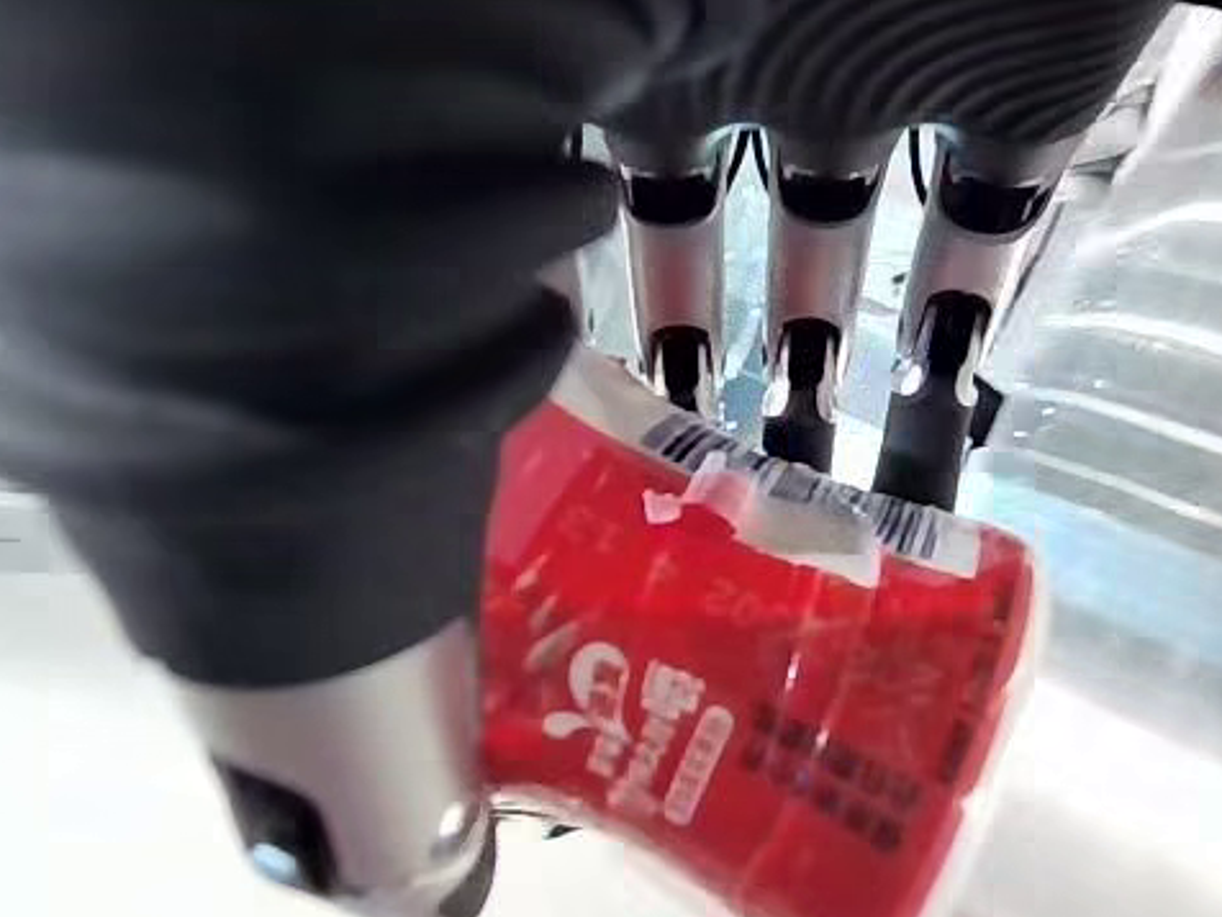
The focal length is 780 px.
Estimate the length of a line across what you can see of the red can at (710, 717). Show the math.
True size ≈ 5.3 cm
Endpoints: (654, 850), (815, 475)
Size in pixels = sqrt((815 - 654)^2 + (850 - 475)^2) = 408 px
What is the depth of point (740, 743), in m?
0.089
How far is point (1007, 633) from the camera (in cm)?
9.3
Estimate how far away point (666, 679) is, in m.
0.091
